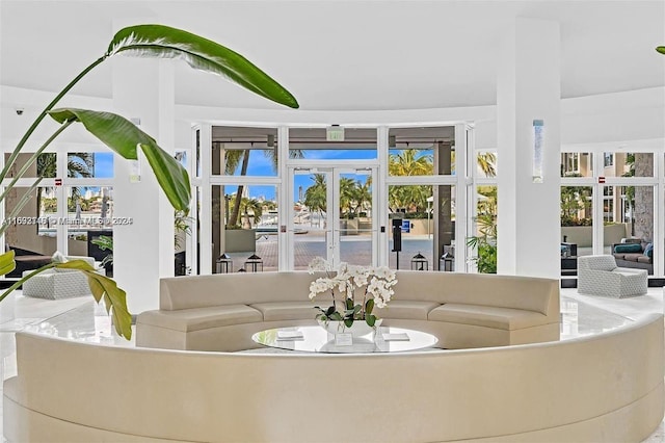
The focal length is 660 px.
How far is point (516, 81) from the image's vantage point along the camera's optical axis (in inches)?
276

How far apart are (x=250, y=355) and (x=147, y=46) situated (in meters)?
1.41

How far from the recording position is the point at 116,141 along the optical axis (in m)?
2.31

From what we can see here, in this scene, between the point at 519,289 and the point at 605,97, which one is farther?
the point at 605,97

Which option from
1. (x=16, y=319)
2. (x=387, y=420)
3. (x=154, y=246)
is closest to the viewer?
(x=387, y=420)

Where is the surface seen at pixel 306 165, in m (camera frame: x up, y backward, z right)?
(1.02, -12.05, -0.49)

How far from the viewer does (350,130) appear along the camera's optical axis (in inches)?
478

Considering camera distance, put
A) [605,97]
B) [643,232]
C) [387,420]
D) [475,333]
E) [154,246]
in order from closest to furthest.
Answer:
[387,420]
[475,333]
[154,246]
[605,97]
[643,232]

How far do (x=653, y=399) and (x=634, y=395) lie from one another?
330mm

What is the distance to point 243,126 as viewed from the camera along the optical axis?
12000 mm

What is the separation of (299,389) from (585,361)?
4.74 ft

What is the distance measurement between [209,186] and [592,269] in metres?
6.79

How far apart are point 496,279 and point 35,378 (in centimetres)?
445

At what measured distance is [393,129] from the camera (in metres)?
12.1

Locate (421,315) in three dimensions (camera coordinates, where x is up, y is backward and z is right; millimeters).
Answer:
(-915, -6406, 865)

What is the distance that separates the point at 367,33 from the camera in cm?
731

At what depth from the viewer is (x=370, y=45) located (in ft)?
25.5

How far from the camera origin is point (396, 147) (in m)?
12.1

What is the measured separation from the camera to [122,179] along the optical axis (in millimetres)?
7172

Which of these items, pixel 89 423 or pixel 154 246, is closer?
pixel 89 423

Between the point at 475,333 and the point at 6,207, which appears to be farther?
the point at 6,207

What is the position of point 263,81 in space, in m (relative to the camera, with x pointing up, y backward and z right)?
(0.59, -2.76, -0.29)

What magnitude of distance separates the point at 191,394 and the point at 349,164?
364 inches
